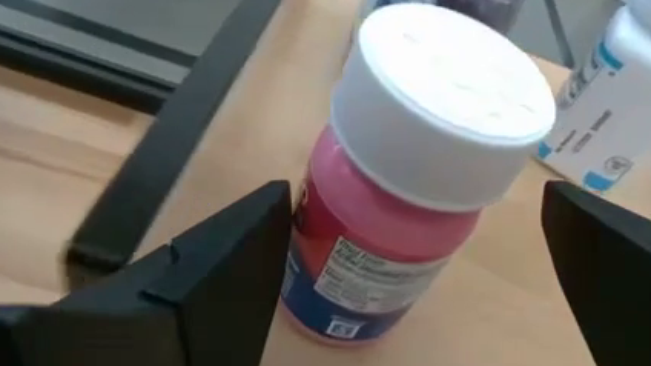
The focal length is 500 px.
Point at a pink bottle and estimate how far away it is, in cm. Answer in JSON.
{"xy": [442, 100], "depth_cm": 8.2}
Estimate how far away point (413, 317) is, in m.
0.14
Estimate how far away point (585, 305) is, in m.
0.09
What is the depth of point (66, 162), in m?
0.30
